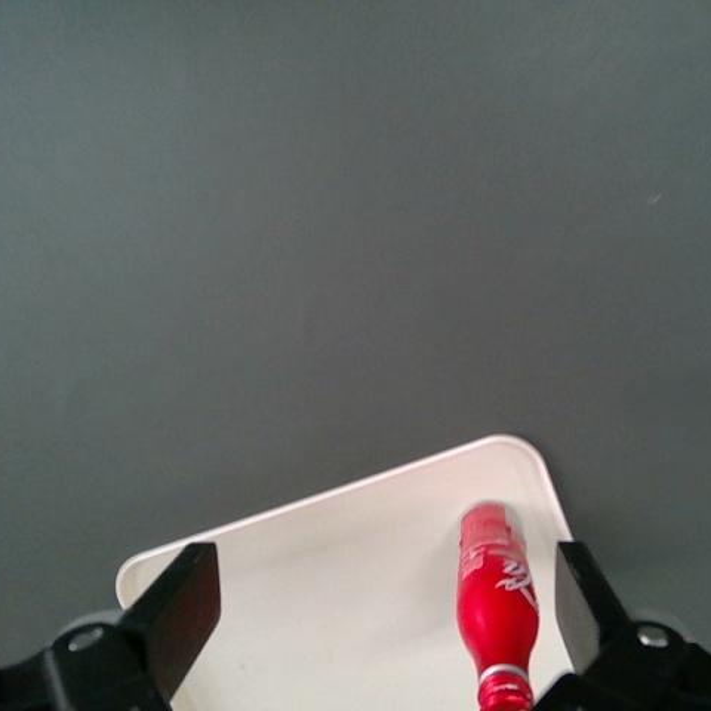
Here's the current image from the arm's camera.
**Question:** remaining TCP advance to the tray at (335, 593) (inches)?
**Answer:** Around 10.9 in forward.

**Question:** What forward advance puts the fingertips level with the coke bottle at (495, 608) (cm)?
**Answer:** I'd say 11.4 cm.

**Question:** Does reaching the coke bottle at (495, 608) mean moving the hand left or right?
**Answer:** It's right for the coke bottle at (495, 608).

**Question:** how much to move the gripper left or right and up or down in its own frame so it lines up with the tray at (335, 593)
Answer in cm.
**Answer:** Move the gripper 5.7 cm left and 17.2 cm down.

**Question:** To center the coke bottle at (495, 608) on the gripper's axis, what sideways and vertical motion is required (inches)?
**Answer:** Shift 1.9 in right and 3.4 in down.

